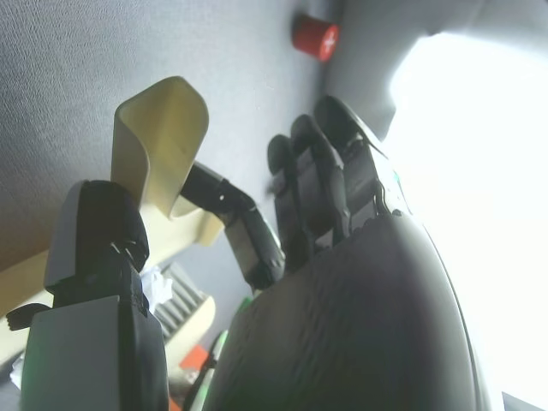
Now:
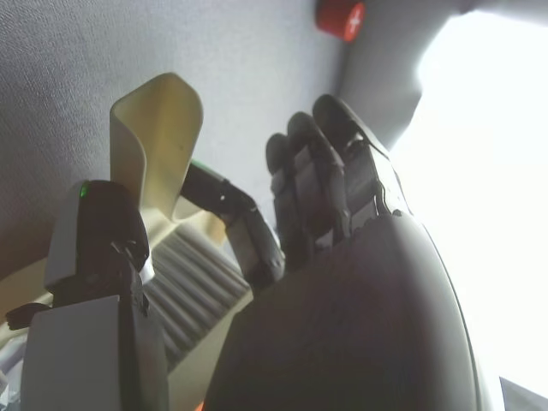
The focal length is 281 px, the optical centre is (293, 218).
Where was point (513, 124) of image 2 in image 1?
[481, 138]
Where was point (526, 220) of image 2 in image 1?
[498, 229]
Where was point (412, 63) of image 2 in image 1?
[385, 81]
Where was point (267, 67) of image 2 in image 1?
[245, 84]
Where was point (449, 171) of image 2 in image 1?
[424, 183]
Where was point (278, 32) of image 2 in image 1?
[255, 52]
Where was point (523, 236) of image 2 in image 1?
[497, 244]
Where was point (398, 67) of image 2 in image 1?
[373, 84]
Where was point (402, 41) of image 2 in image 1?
[376, 60]
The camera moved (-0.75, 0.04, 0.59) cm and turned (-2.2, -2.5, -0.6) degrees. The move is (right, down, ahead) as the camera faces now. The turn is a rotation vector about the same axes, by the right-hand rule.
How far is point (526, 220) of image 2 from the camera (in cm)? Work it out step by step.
Same point in image 1: (498, 229)
Lens distortion: small
With the camera's turn undone = (498, 229) rotated by (2.2, 2.5, 0.6) degrees = (517, 221)
Disparity in x = 517 − 526 = -9 px, too small to triangulate
Depth by eye ≈ 35.1 cm
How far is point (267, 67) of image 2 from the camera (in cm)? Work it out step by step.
Same point in image 1: (245, 84)
Lens distortion: small
With the camera's turn undone = (245, 84) rotated by (2.2, 2.5, 0.6) degrees = (258, 71)
Disparity in x = 258 − 267 = -9 px, too small to triangulate
Depth by eye ≈ 22.2 cm
